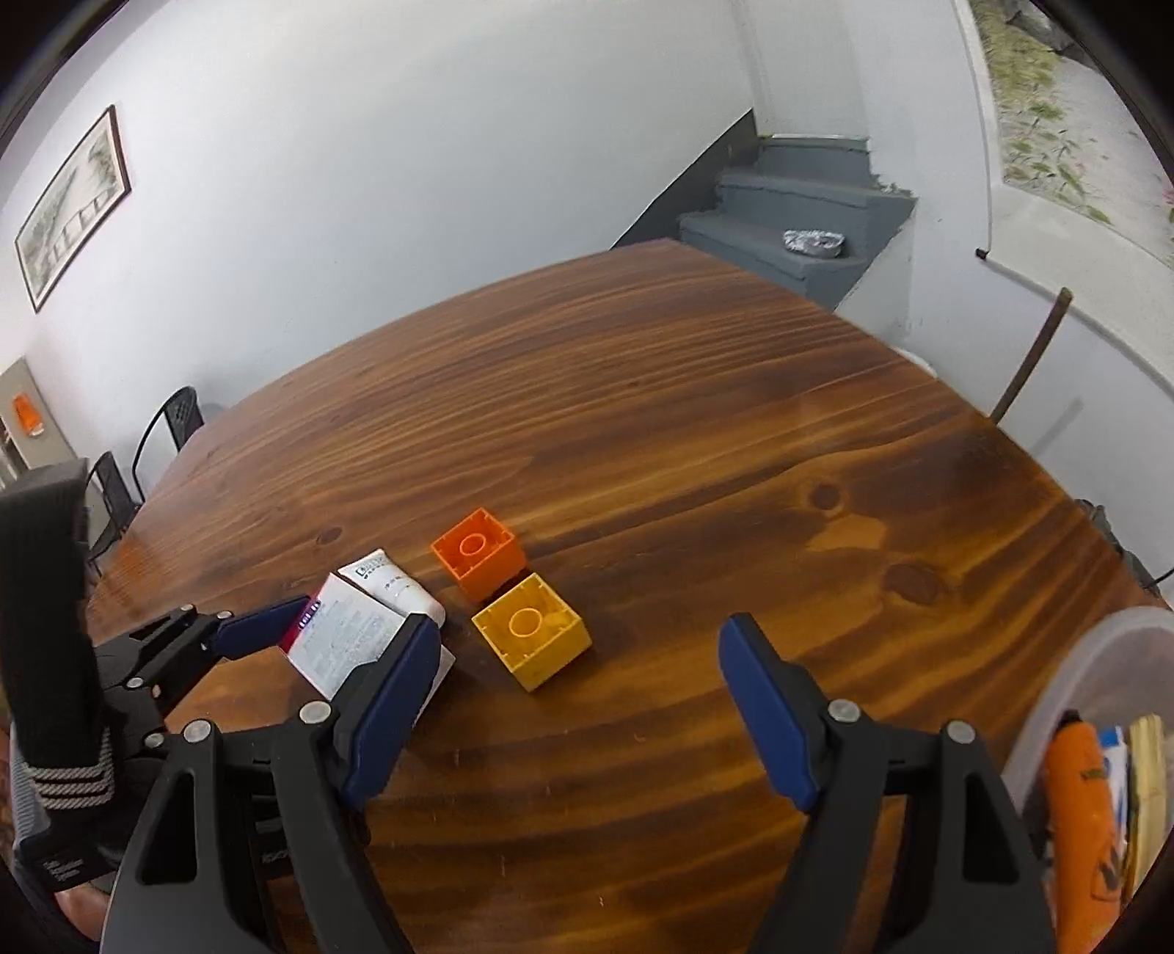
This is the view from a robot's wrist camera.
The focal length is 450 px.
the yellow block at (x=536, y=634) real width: 32 mm
